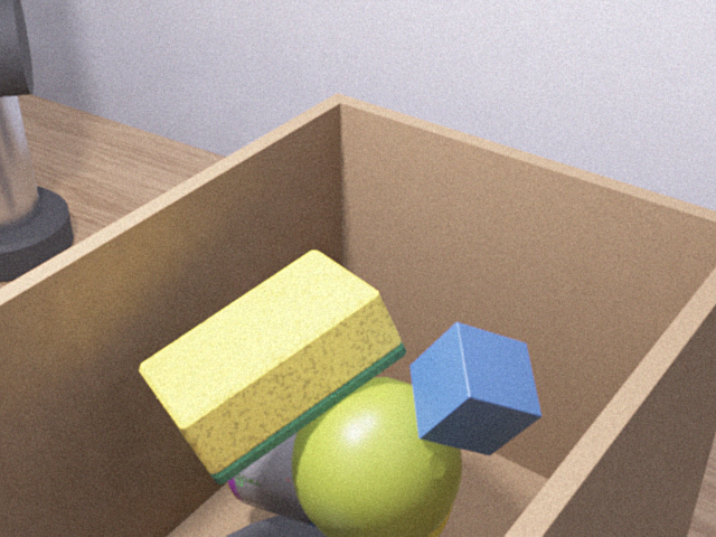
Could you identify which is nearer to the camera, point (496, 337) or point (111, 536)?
point (496, 337)

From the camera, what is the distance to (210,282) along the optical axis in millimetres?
561

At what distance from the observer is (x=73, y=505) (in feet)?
1.736

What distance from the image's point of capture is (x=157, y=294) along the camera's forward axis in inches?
20.75

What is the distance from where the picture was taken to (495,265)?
23.37 inches

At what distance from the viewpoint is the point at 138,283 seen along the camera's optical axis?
0.512m

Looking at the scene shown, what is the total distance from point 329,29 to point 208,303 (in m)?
0.580

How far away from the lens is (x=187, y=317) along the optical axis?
55.5 cm

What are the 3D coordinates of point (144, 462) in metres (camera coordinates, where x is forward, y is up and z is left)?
(0.568, -0.109, 0.120)

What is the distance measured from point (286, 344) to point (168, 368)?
0.208 feet

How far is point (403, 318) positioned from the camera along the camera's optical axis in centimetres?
66.2

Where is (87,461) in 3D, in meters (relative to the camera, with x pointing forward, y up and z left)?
(0.527, -0.101, 0.141)

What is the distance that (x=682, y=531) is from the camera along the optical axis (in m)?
0.596

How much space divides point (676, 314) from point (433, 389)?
157 mm

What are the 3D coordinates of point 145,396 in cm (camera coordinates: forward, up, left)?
(54.8, -6.9, 11.5)

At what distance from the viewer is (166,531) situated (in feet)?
2.000

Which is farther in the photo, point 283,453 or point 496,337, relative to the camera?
point 283,453

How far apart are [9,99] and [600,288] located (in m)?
0.484

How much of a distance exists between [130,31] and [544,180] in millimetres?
828

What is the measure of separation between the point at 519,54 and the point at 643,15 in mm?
126
